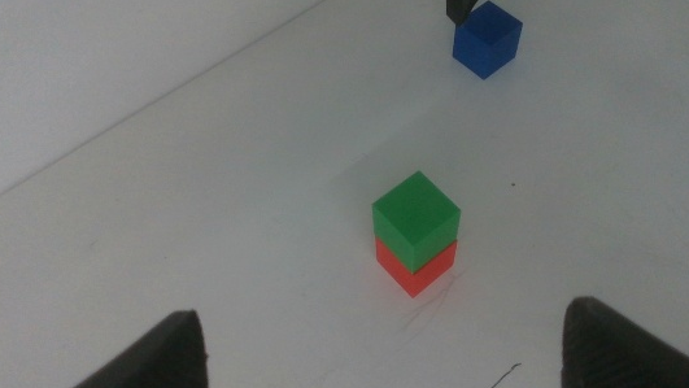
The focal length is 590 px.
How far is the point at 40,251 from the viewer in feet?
1.979

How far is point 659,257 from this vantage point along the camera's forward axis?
0.512 meters

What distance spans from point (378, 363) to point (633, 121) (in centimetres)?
36.5

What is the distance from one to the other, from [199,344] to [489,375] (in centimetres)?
40.6

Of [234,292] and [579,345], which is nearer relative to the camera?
[579,345]

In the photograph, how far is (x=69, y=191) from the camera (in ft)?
2.108

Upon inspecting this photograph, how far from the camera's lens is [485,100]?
2.107ft

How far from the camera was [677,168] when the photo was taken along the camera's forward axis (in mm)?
561

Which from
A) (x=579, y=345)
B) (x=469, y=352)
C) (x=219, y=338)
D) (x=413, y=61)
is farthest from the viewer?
(x=413, y=61)

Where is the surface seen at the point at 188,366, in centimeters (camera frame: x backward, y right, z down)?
(-10.9, -2.8, 3.2)

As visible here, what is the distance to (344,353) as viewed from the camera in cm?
50.2

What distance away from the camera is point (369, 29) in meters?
0.730

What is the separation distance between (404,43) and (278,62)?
0.505 feet

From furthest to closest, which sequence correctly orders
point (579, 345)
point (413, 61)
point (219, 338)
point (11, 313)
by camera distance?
point (413, 61), point (11, 313), point (219, 338), point (579, 345)

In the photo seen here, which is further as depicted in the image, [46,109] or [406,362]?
[46,109]

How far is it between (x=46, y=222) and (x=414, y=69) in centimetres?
42.9

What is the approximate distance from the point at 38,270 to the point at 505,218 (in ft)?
1.495

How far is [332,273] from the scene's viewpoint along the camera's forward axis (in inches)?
21.59

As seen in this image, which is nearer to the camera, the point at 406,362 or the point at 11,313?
the point at 406,362

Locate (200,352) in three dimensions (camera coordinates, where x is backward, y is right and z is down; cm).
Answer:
(-11.8, -2.8, 3.1)

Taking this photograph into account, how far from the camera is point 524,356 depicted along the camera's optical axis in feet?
1.578

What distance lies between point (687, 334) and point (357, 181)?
328 mm

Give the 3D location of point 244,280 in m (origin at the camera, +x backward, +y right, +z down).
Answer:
(-0.555, -0.093, 0.082)
